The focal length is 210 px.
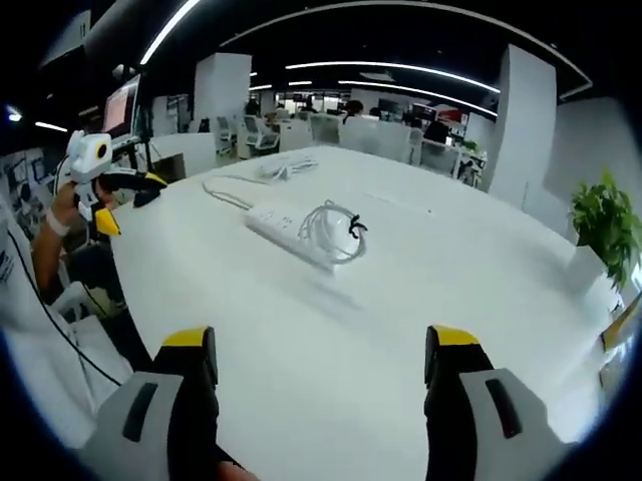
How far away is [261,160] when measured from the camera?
791 mm

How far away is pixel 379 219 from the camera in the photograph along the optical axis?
0.43 m

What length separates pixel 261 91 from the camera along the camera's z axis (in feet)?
14.29

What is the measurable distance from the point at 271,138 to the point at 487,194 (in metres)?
3.04

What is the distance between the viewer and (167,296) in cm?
22.5

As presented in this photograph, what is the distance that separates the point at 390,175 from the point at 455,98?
502.1 centimetres

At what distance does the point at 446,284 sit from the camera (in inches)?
11.15

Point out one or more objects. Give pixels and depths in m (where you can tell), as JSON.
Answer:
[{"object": "coiled charger cable", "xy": [337, 230]}, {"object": "strip", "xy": [284, 228], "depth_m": 0.336}]

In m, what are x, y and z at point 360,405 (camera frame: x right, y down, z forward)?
(0.037, 0.151, 0.147)

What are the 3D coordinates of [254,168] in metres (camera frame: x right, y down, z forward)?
(-0.232, -0.250, 0.691)

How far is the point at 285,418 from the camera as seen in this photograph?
133 millimetres

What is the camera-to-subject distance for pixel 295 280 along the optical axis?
0.28 metres

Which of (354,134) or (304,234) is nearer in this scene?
(304,234)

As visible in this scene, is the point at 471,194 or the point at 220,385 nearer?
the point at 220,385

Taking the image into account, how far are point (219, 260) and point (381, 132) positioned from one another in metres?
1.21

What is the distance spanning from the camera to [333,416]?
0.14 m

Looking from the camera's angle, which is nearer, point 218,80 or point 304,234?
point 304,234

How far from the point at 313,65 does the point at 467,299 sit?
578.7 centimetres
